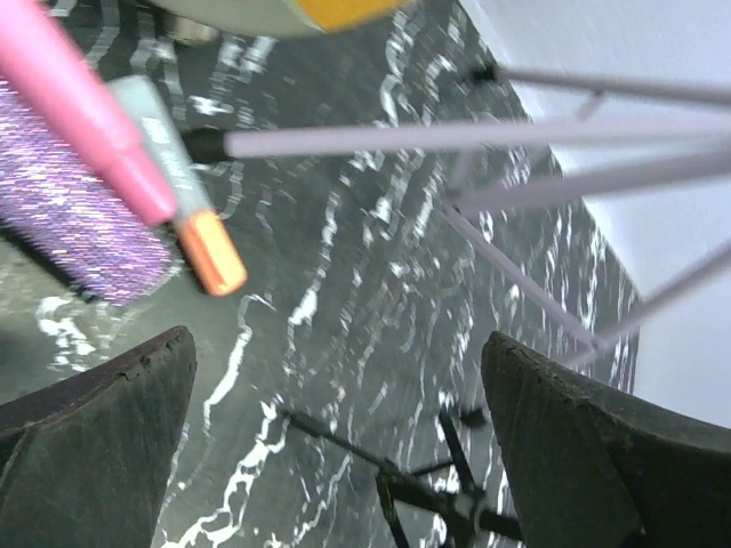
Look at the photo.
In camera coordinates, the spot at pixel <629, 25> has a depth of 50 centimetres.
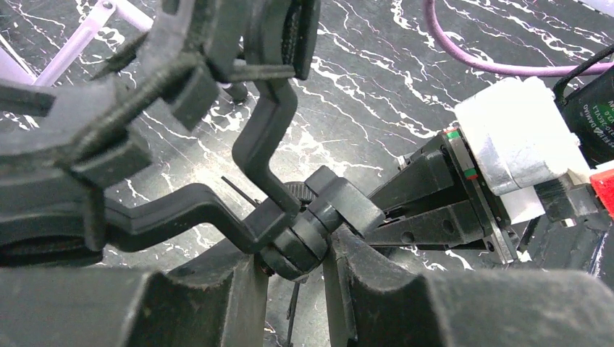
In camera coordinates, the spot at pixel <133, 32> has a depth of 39 centimetres.
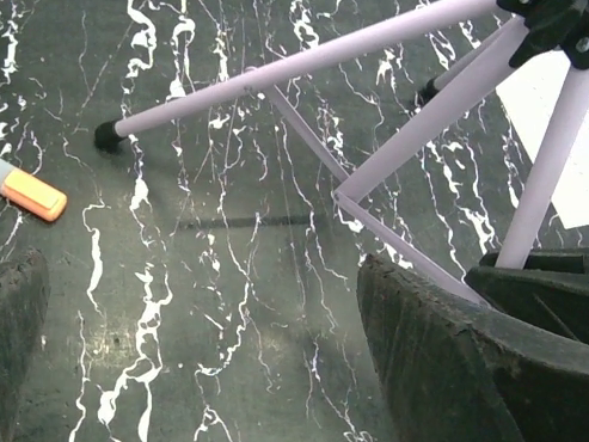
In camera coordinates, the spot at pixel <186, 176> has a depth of 43 centimetres.
